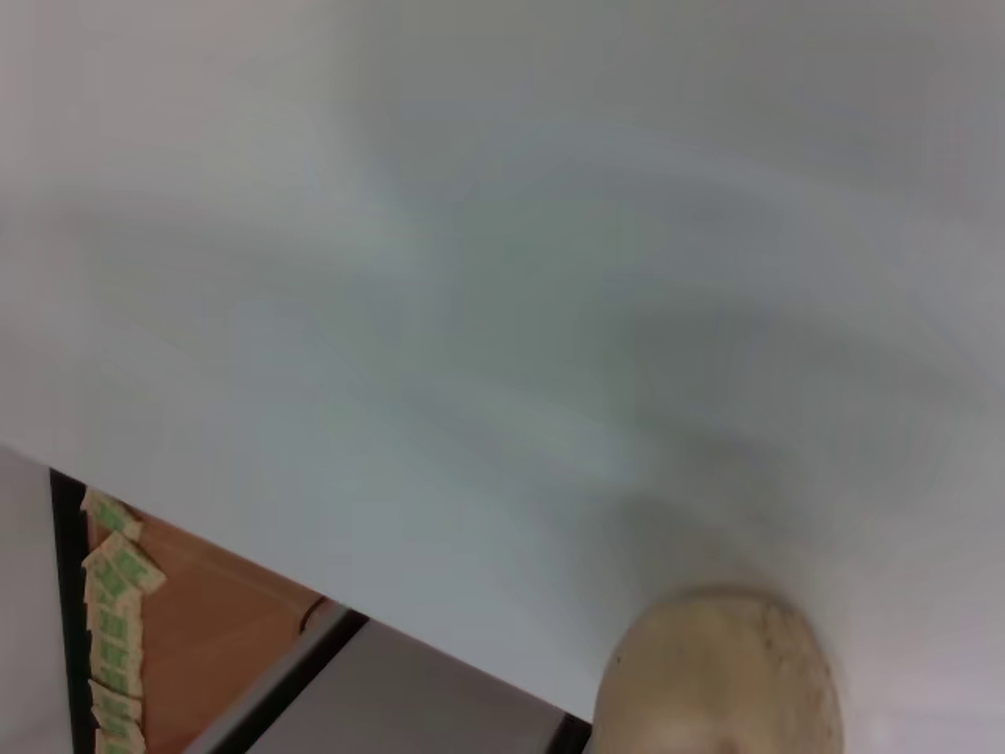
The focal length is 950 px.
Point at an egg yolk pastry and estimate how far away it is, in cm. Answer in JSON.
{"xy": [719, 680], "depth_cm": 20.5}
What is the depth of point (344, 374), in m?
0.264
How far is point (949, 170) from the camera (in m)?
0.183
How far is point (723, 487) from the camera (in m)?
0.228
